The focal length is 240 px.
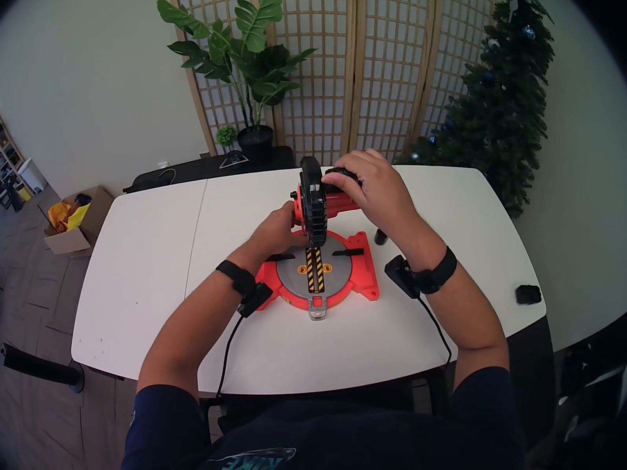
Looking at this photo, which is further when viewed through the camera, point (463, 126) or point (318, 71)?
point (318, 71)

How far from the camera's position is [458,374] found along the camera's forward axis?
0.267 metres

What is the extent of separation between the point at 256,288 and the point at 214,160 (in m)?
1.145

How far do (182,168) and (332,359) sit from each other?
4.281 ft

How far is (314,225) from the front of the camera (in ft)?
1.074

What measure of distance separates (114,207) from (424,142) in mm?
1475

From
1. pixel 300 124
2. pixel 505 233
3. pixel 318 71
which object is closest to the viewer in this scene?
pixel 505 233

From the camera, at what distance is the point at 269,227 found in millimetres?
424

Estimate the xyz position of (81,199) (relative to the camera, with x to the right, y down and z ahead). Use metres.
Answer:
(-1.768, -0.290, 1.183)

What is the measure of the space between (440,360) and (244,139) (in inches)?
46.26

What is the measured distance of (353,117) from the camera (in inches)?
46.60

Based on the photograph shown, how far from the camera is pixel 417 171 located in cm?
74.2

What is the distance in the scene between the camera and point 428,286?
29.0 cm

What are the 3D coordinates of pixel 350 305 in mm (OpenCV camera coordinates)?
(79, 145, 478)

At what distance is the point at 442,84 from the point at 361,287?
1292mm

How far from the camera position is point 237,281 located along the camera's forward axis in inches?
13.75

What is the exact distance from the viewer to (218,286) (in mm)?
330

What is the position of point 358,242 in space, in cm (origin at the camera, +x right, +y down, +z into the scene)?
(9.7, 1.5, 51.8)

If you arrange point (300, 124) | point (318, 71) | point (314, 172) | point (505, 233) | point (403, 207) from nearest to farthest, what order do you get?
point (403, 207)
point (314, 172)
point (505, 233)
point (318, 71)
point (300, 124)

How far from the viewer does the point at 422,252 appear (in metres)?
0.274

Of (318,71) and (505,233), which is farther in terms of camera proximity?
(318,71)

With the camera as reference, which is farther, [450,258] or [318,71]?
[318,71]

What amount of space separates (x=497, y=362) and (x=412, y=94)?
1338mm
